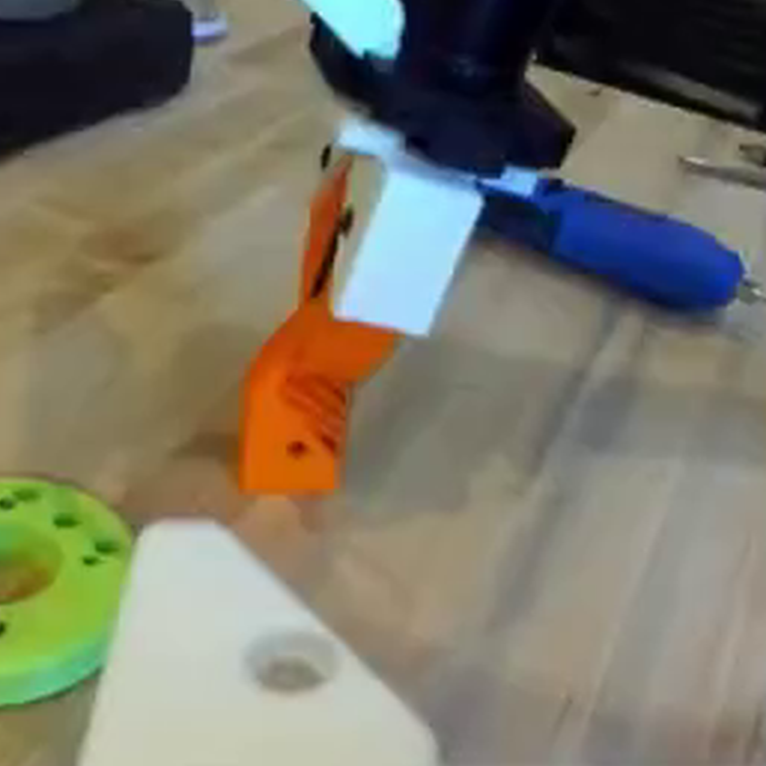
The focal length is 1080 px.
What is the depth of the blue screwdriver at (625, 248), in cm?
59.5
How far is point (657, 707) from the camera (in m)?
0.375
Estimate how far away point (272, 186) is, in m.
0.667
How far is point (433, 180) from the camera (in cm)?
33.2
